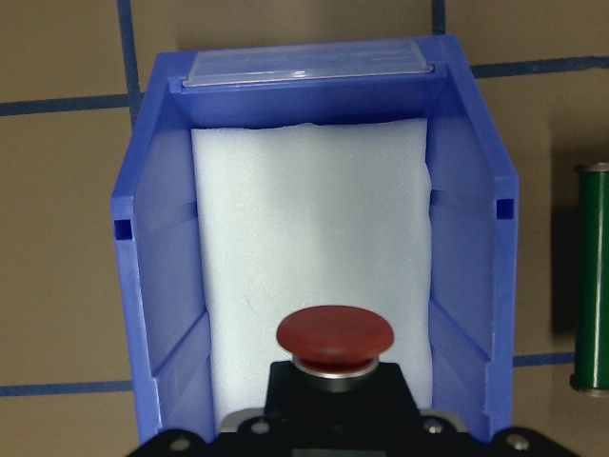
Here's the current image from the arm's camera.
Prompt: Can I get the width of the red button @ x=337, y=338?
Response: About 3.9 cm

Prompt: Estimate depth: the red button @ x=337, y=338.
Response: About 14.2 cm

